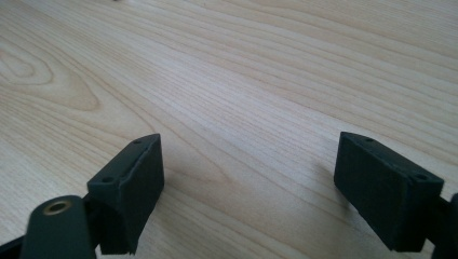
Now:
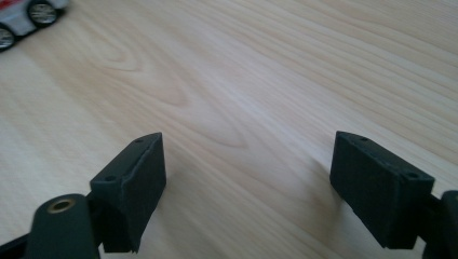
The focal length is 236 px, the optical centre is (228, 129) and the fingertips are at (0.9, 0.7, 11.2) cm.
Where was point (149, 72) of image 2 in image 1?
[61, 83]
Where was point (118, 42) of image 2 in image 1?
[27, 57]
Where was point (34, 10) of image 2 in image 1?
out of view
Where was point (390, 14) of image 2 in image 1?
out of view
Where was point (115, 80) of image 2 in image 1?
[24, 95]
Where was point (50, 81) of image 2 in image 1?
out of view
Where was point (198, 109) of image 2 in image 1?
[111, 111]
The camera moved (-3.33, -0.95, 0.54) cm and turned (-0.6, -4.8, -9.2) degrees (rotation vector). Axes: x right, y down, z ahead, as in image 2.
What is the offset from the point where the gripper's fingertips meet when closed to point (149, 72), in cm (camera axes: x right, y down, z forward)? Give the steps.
Same point in image 1: (61, 83)
Lens distortion: small
Corrected for the turn = (61, 83) rotated by (0.6, 4.8, 9.2) degrees = (98, 60)
Disparity in x = 98 − 149 = -51 px
Pixels from centre = 98 − 228 = -130 px
Depth = (focal length × move right − pixels from centre × move ahead) / disparity = (236 × (-3.33) − (-130) × 0.54) / (-51) = (-785.88 − (-70.2)) / (-51) = -715.68 / (-51) = 14.0 cm
Right of the camera = (x − centre x) × depth / focal length = (149 − 228) × 14.0 / 236 = -4.7 cm
Down from the camera = (y − centre y) × depth / focal length = (72 − 129) × 14.0 / 236 = -3.4 cm
From the fingertips = (right, down, depth) − fingertips = (-4.7, -3.4, 14.0) − (0.9, 0.7, 11.2) = (-5.6, -4.1, 2.8) cm
Between the fingers? no
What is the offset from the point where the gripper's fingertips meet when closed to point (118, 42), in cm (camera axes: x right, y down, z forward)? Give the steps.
Same point in image 1: (27, 57)
Lens distortion: small
Corrected for the turn = (27, 57) rotated by (0.6, 4.8, 9.2) degrees = (71, 31)
Disparity in x = 71 − 118 = -47 px
Pixels from centre = 71 − 228 = -157 px
Depth = (focal length × move right − pixels from centre × move ahead) / disparity = (236 × (-3.33) − (-157) × 0.54) / (-47) = (-785.88 − (-84.78)) / (-47) = -701.1 / (-47) = 14.9 cm
Right of the camera = (x − centre x) × depth / focal length = (118 − 228) × 14.9 / 236 = -6.9 cm
Down from the camera = (y − centre y) × depth / focal length = (42 − 129) × 14.9 / 236 = -5.5 cm
From the fingertips = (right, down, depth) − fingertips = (-6.9, -5.5, 14.9) − (0.9, 0.7, 11.2) = (-7.8, -6.2, 3.7) cm
Between the fingers? no
